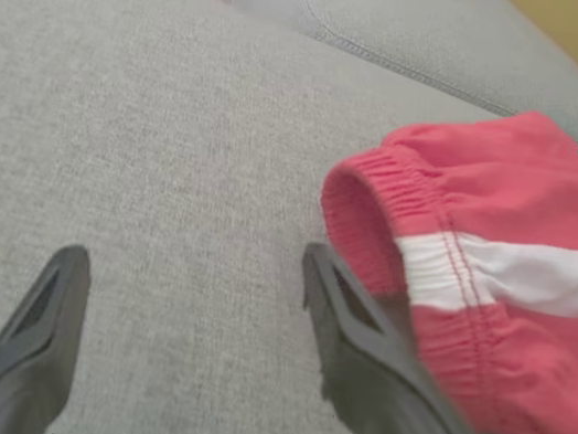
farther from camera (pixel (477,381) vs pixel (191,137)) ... pixel (191,137)
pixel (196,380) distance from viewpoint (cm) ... 14.5
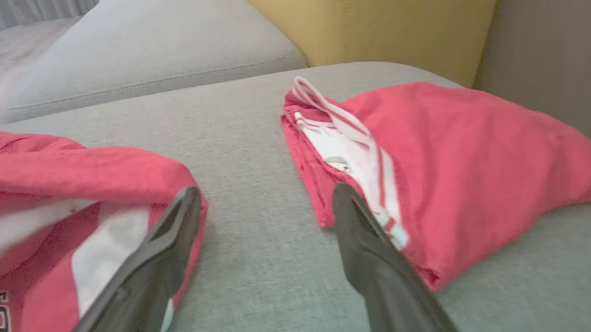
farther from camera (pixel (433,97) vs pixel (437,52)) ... pixel (437,52)
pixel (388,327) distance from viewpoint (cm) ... 7.2
